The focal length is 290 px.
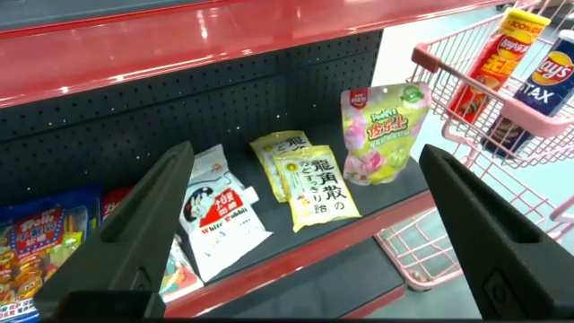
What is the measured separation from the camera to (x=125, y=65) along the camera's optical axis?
0.615 ft

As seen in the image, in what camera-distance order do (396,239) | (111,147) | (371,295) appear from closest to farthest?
(111,147), (371,295), (396,239)

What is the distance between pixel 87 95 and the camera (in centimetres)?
48.4

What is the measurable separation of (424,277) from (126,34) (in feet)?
3.158

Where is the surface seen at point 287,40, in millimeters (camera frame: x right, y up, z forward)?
(1, 96, 220)

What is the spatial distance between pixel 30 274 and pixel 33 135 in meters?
0.222

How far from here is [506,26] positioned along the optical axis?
49.3 cm

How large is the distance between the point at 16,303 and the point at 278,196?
42.2 cm

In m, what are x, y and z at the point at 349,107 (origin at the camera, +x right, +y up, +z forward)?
(0.111, 0.108, 0.518)

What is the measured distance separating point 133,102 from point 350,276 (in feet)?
2.379

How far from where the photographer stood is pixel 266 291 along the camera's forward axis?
838mm

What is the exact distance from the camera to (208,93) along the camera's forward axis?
1.865ft

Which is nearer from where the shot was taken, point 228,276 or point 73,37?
point 73,37

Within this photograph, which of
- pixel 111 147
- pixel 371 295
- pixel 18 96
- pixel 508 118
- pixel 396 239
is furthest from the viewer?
pixel 396 239

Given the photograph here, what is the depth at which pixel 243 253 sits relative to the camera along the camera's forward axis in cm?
49.5

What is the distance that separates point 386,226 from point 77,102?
0.600 metres

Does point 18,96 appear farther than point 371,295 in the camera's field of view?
No

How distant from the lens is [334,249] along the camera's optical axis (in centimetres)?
54.9

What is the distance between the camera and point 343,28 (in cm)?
23.4

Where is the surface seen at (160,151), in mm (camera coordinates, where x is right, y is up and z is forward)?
(-258, 35, 596)

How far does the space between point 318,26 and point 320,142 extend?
466 mm

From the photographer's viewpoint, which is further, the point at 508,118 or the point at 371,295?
the point at 371,295

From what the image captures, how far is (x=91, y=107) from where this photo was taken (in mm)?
496
